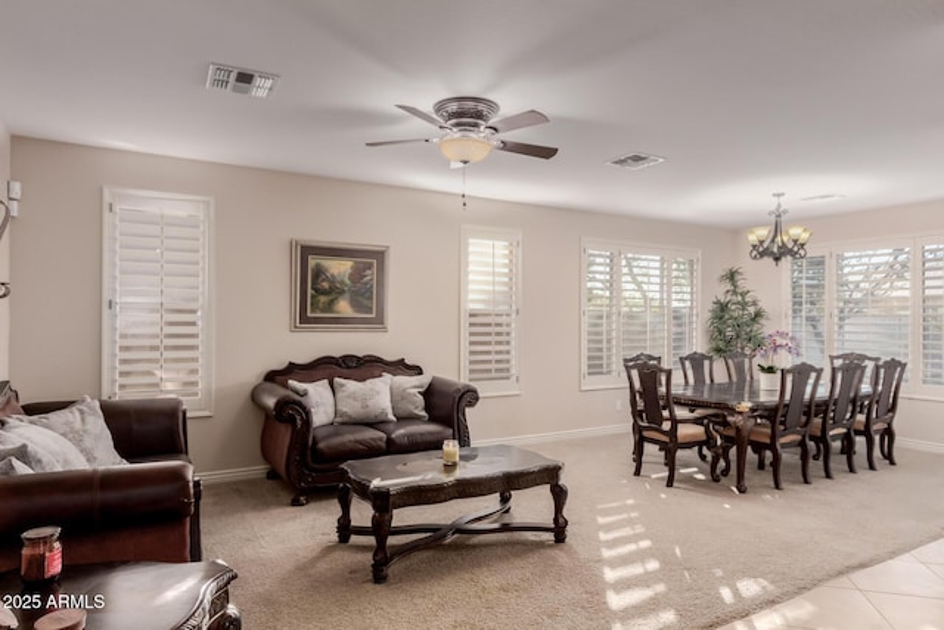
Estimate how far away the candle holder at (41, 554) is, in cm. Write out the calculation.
Opposite edges: (41, 526), (41, 582)
True span ≈ 15.7 cm
Span in pixels = 582 - 526 = 56 px
Focal length ≈ 610 px
Depth = focal length · true span / span in pixels = 610 · 15.7 / 56 = 171.0 cm
